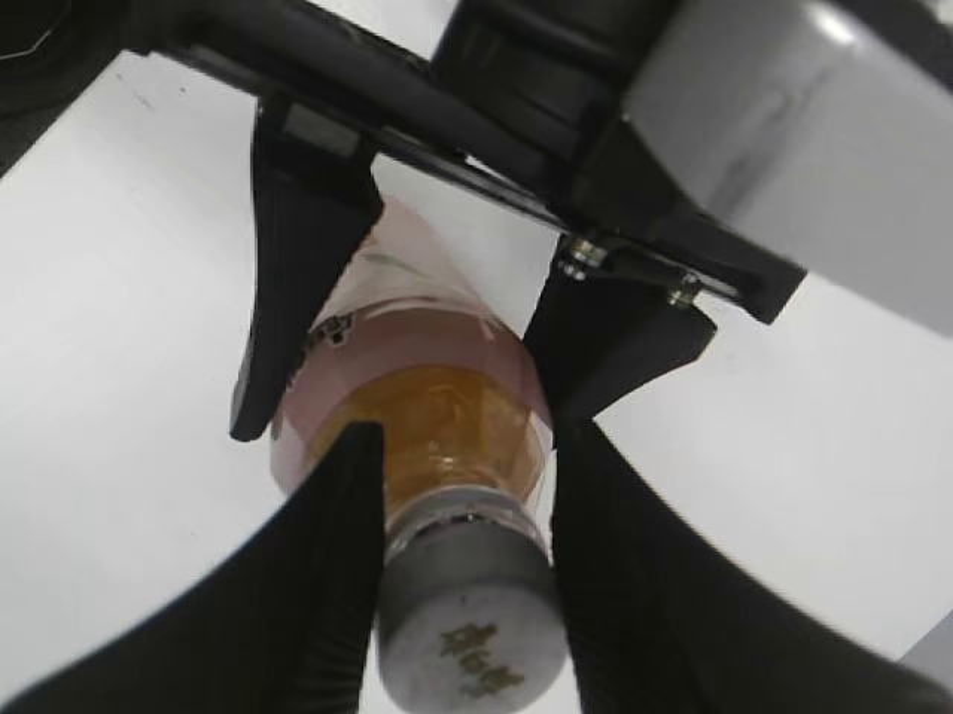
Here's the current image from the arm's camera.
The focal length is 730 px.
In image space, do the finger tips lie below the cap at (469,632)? No.
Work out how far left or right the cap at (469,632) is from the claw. The side offset from the fingertips to the cap at (469,632) works out to 0.1 centimeters to the left.
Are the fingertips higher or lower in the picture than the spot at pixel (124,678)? In the picture, the fingertips appear higher than the spot at pixel (124,678).
